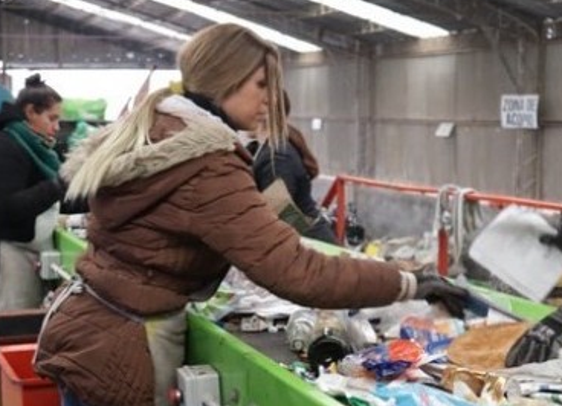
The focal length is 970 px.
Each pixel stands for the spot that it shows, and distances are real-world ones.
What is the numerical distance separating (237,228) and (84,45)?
21687 millimetres

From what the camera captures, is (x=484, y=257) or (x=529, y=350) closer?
(x=529, y=350)

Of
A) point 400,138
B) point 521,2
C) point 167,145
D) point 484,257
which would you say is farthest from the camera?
point 400,138

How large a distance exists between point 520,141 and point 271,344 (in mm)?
12641

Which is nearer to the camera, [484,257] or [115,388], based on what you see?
[115,388]

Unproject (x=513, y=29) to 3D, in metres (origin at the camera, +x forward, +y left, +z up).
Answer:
(14.48, -3.38, 2.53)

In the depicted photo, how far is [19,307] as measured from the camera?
14.8 ft

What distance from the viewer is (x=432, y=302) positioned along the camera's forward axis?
2578mm

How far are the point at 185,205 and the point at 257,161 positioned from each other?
2.34m

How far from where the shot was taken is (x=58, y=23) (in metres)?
22.6

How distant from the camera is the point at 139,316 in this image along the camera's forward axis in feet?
7.42

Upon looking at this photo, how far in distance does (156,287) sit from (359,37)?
1660cm

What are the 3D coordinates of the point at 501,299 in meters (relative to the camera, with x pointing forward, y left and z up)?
(2.64, -0.59, -0.26)

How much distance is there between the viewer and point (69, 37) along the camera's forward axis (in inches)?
896

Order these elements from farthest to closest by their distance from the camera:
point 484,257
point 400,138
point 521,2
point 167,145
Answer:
point 400,138 > point 521,2 > point 484,257 > point 167,145

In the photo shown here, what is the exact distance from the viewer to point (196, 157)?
2.04 m

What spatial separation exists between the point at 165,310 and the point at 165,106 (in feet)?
1.58

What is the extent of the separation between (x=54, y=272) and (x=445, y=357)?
2.60 metres

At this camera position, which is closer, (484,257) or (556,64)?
(484,257)

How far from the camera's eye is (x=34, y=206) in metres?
3.99

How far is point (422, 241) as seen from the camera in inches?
332

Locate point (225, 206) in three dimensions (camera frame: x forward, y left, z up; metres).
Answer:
(2.05, 0.12, -0.01)

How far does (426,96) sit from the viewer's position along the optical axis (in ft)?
55.3
